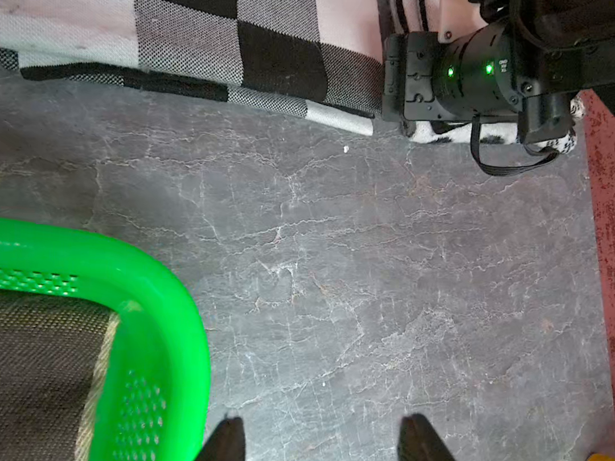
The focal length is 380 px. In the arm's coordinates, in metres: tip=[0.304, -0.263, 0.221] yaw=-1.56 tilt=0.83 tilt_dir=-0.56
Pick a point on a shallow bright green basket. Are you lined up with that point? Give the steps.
Shallow bright green basket: pixel (138, 445)
Spot straight below the gripper: (208, 367)
Error right in the image ≈ -0.024 m
Error up in the image ≈ -0.040 m
Image right, in the arm's axes = (cos(yaw), sin(yaw)) = (cos(-1.56), sin(-1.56)) = (0.011, -1.000)
Image up, in the arm's axes = (-sin(yaw), cos(yaw)) = (1.000, 0.011)
Move = error right × image right + error up × image up = -0.024 × (0.011, -1.000) + (-0.040) × (1.000, 0.011) = (-0.040, 0.024) m
Goal = tip + move = (0.304, -0.263) + (-0.040, 0.024) = (0.264, -0.239) m
Length of the move = √((-0.040)² + 0.024²) = 0.047 m
Lined up (within 0.02 m)? 0.047 ≥ 0.02, so no
